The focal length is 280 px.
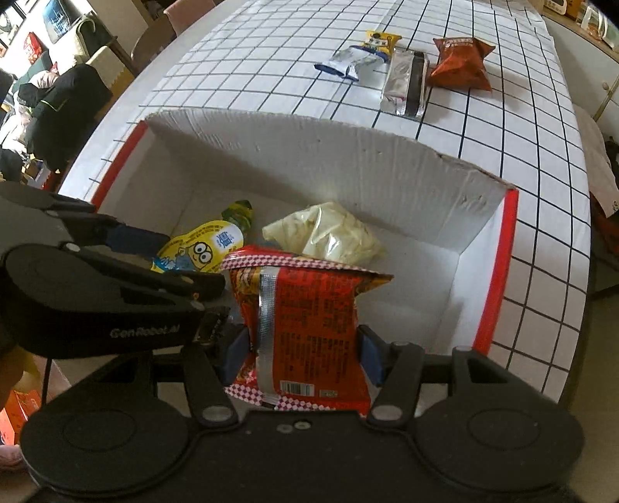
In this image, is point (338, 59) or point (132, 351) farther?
point (338, 59)

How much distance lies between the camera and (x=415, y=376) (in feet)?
0.232

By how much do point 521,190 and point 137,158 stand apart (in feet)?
1.172

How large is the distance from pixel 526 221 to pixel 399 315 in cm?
15.8

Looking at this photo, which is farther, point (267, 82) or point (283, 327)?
point (267, 82)

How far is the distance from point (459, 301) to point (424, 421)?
14.3cm

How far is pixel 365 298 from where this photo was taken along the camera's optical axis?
22.1 cm

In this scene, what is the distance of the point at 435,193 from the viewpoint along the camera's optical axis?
0.158m

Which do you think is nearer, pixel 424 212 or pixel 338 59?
pixel 424 212

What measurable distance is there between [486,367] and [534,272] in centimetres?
19.7

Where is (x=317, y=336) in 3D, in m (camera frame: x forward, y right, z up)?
(0.127, 0.006, -0.033)

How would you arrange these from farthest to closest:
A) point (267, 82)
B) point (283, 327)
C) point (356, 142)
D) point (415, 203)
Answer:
point (267, 82)
point (415, 203)
point (356, 142)
point (283, 327)

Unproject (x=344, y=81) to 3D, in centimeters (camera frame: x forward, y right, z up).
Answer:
(30.3, 5.1, 22.4)

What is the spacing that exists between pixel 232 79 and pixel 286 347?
389 millimetres

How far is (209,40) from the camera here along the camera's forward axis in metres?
0.420

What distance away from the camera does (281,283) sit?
130 millimetres

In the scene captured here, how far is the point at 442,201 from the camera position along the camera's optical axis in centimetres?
16.2

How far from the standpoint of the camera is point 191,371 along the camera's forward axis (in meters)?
0.073

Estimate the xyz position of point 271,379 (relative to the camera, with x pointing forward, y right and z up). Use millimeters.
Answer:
(132, -15, -57)

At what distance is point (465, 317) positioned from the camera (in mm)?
141

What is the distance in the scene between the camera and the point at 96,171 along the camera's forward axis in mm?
363

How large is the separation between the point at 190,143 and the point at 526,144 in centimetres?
34.8

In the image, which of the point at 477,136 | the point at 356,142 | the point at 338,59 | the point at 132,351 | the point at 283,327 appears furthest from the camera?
the point at 338,59
